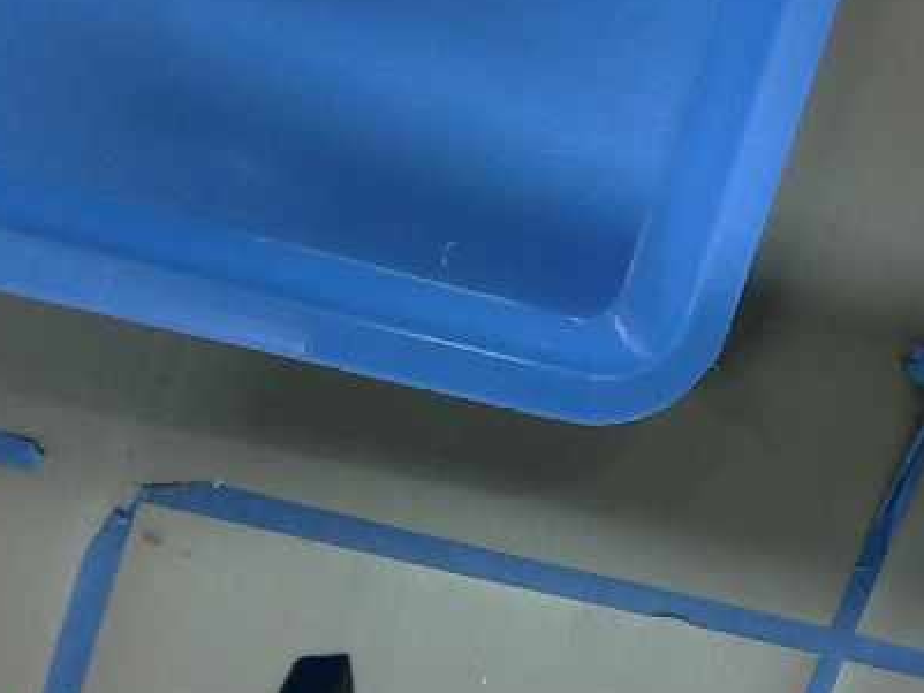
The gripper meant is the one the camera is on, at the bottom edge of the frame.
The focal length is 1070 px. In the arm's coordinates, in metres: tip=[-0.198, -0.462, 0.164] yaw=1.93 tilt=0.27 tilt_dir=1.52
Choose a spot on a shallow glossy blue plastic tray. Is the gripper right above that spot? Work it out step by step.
Shallow glossy blue plastic tray: pixel (194, 81)
Where the gripper would land: (525, 391)
Gap right in the image ≈ -0.082 m
Gap up in the image ≈ 0.084 m
Image right, in the arm's axes = (cos(yaw), sin(yaw)) = (cos(1.93), sin(1.93)) = (-0.352, 0.936)
Image up, in the arm's axes = (-sin(yaw), cos(yaw)) = (-0.936, -0.352)
Move = gap right × image right + gap up × image up = -0.082 × (-0.352, 0.936) + 0.084 × (-0.936, -0.352) = (-0.050, -0.106) m
Target = tip + move = (-0.198, -0.462) + (-0.050, -0.106) = (-0.248, -0.568) m
Distance to move = √((-0.050)² + (-0.106)²) = 0.117 m
Lined up (within 0.02 m)? 0.117 ≥ 0.02, so no
